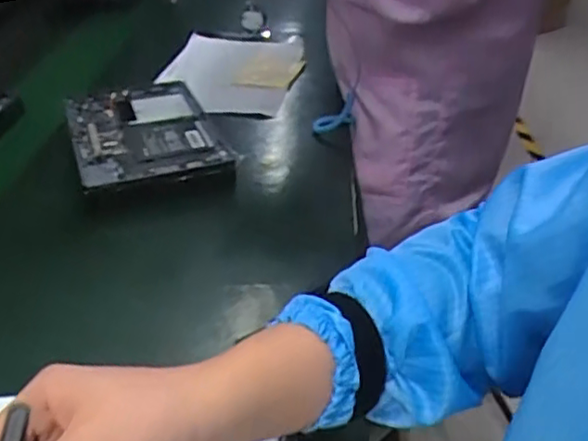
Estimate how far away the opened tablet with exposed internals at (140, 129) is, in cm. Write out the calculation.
Opposite edges: (79, 176), (237, 155)
Real size: about 19.1 cm
Size in the image = sqrt((237 - 79)^2 + (176 - 155)^2) = 159 px
Focal length: about 610 px
Depth = focal length * real size / size in the image = 610 * 19.1 / 159 = 73.3 cm
